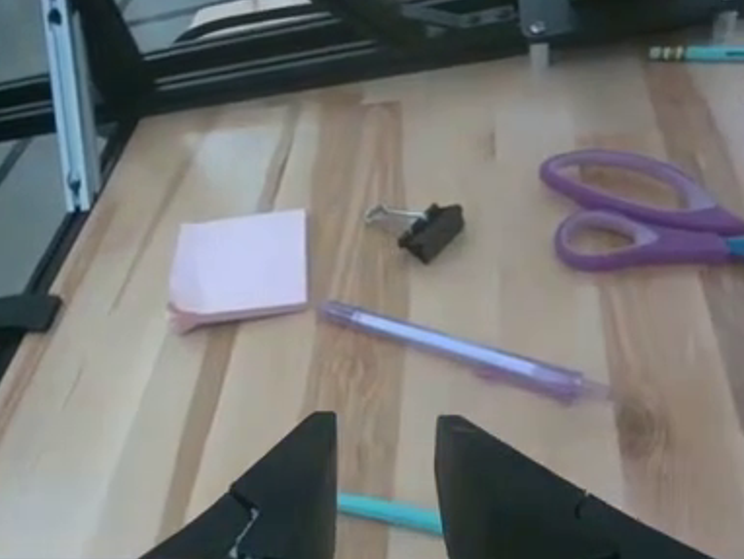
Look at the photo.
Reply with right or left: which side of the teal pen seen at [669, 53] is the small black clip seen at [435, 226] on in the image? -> Left.
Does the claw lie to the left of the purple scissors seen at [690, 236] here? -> Yes.
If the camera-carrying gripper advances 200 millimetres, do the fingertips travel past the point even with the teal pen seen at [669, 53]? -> No.
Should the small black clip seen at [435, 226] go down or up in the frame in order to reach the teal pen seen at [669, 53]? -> Up.
